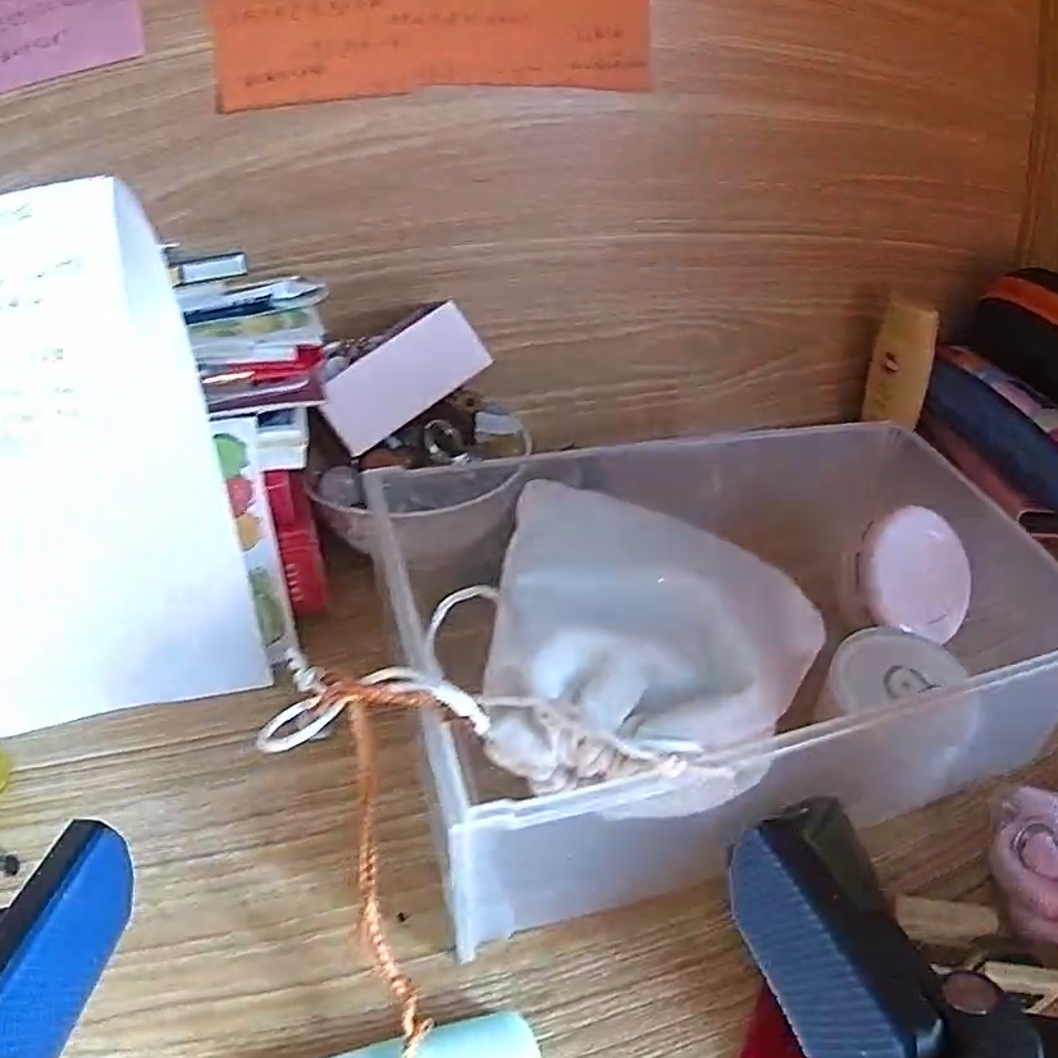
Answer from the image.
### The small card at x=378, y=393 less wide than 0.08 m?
Yep.

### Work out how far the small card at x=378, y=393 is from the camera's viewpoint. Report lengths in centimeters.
Roughly 31.6 cm.

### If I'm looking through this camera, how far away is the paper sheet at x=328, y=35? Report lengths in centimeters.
Around 27.5 cm.

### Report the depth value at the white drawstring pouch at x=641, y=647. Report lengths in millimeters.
I'd say 197 mm.

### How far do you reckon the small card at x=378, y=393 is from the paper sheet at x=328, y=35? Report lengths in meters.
It's about 0.169 m.

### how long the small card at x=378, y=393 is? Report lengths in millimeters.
Looks like 71 mm.

